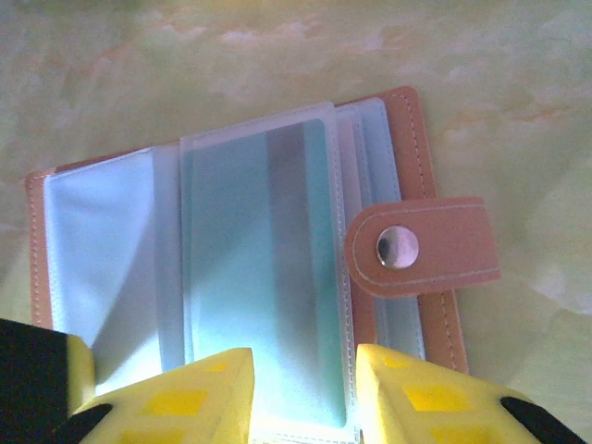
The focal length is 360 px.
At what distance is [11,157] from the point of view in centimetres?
17.0

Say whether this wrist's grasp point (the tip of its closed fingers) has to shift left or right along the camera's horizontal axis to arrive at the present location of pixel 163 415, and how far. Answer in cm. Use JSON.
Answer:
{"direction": "left", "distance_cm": 2.5}

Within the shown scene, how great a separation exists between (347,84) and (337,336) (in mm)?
84

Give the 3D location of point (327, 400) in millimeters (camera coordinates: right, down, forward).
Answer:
(8, 50, 102)

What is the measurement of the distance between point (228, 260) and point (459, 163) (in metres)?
0.077

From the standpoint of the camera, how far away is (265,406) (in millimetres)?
107

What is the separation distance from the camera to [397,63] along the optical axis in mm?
121

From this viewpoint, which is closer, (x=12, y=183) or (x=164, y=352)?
(x=164, y=352)

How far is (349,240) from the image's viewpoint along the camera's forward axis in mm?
95

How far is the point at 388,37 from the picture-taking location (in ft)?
0.403

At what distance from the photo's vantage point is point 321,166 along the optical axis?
4.31 inches

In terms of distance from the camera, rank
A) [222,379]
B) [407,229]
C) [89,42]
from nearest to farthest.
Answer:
[222,379]
[407,229]
[89,42]

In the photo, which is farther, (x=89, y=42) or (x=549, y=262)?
(x=89, y=42)

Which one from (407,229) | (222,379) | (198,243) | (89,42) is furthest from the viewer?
(89,42)

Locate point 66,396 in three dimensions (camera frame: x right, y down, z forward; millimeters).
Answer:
(-64, 48, 99)

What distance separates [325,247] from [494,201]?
0.052 metres

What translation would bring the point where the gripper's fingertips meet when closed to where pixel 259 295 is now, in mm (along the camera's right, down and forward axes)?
(-14, -14, 16)

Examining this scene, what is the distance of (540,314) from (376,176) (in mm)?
60

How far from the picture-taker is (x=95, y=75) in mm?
162

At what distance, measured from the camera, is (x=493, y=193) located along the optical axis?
10.6 cm

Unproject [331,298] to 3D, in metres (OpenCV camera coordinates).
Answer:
(0.009, 0.022, 0.104)

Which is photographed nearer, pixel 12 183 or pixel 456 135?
pixel 456 135

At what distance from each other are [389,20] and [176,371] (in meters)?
0.126

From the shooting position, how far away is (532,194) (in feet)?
0.338

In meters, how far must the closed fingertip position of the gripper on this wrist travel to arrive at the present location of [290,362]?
0.013

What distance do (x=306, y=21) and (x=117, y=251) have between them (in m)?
0.109

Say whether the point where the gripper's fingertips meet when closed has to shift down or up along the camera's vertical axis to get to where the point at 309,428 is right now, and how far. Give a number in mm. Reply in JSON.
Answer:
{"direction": "down", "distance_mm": 23}
